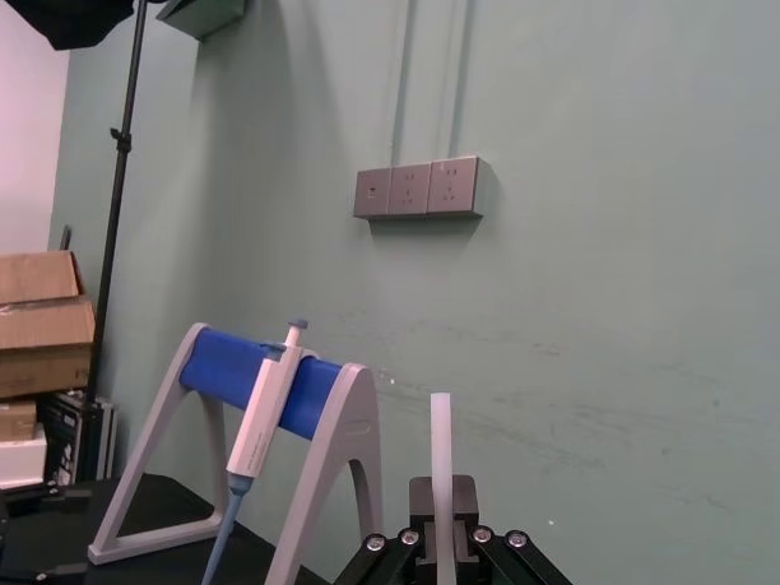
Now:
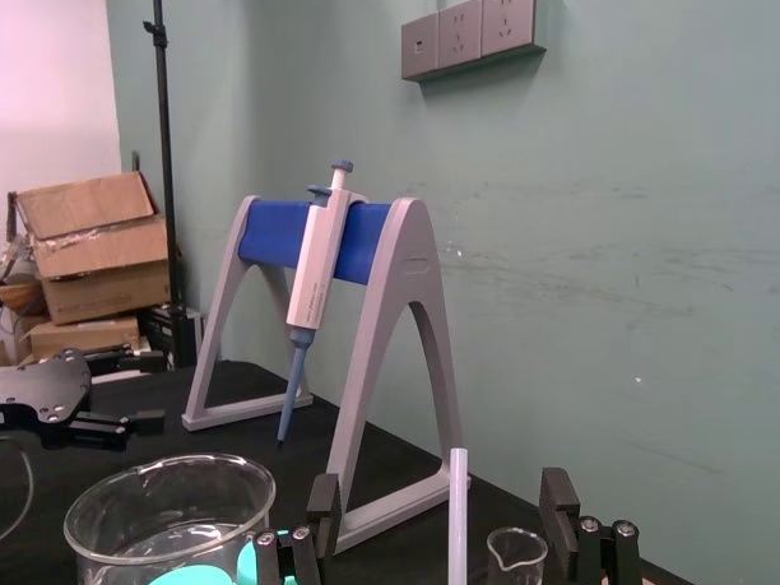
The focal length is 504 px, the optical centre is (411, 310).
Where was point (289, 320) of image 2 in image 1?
[230, 467]
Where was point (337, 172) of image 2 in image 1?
[292, 329]
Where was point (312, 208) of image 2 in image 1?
[266, 361]
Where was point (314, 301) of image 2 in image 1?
[256, 450]
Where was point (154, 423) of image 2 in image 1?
[74, 579]
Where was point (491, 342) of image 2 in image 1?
[416, 471]
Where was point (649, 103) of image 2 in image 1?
[566, 277]
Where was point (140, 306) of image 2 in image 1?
[43, 390]
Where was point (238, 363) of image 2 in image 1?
[153, 477]
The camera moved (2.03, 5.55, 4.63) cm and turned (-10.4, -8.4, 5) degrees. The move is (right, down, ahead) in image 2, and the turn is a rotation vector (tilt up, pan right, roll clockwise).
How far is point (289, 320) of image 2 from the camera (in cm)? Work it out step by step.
Same point in image 1: (230, 467)
Lens distortion: small
With the camera's turn undone = (230, 467) rotated by (10.4, 8.4, -5) degrees = (324, 378)
Shift in y = 378 - 320 = 58 px
Pixels from centre = 378 - 310 = 68 px
Depth = (focal length × move down - pixels from centre × move ahead) / shift = (504 × 5.55 - 68 × 4.63) / 58 = (2797.2 - 314.84) / 58 = 2482.36 / 58 = 42.8 cm
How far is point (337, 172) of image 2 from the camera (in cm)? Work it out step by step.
Same point in image 1: (292, 329)
Lens distortion: small
With the camera's turn undone = (292, 329) rotated by (10.4, 8.4, -5) degrees = (365, 245)
Shift in y = 245 - 172 = 73 px
Pixels from centre = 245 - 310 = -65 px
Depth = (focal length × move down - pixels from centre × move ahead) / shift = (504 × 5.55 - (-65) × 4.63) / 73 = (2797.2 - (-300.95)) / 73 = 3098.15 / 73 = 42.4 cm
